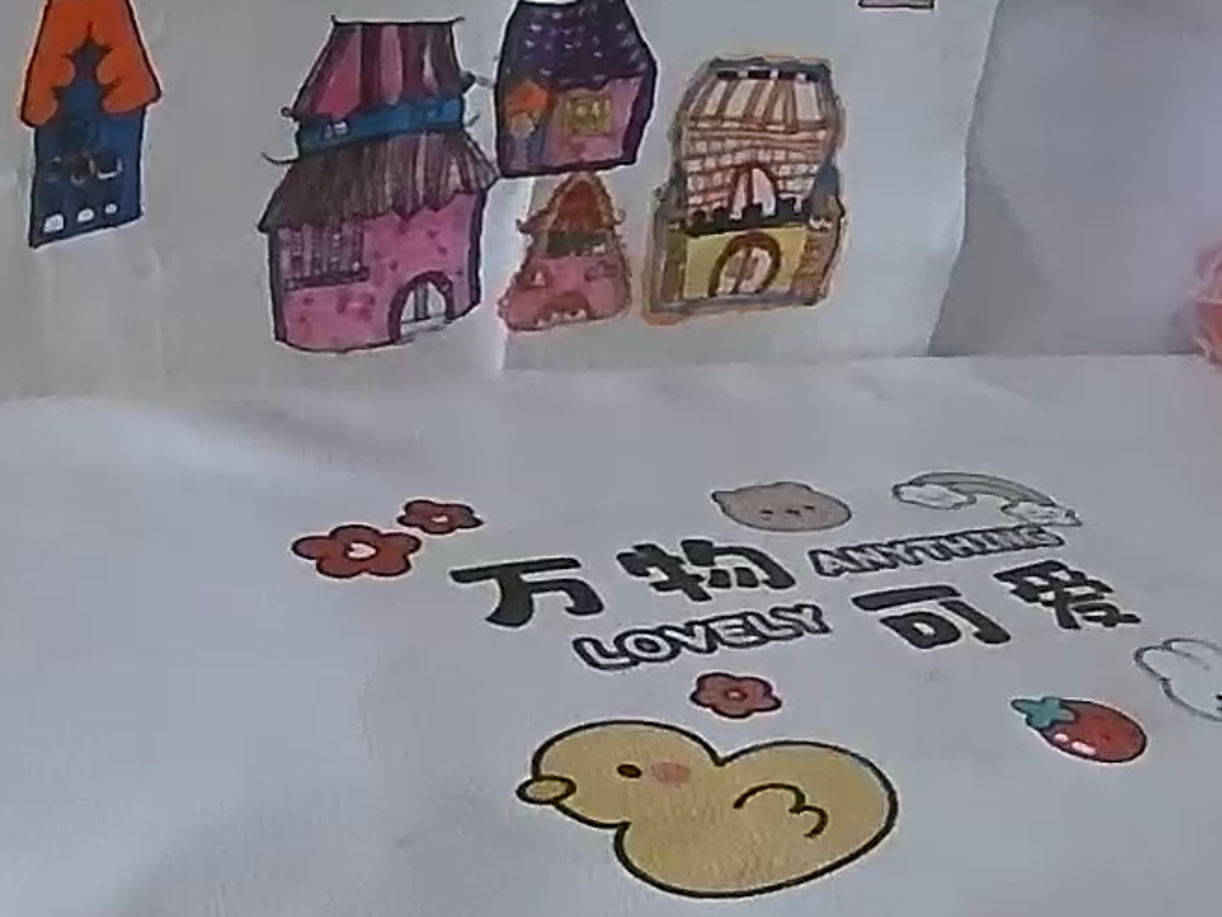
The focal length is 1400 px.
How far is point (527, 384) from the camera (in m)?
0.472
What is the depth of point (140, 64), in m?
0.369
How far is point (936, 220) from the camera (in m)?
0.552
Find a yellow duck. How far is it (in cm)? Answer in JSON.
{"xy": [707, 804], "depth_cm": 26.8}
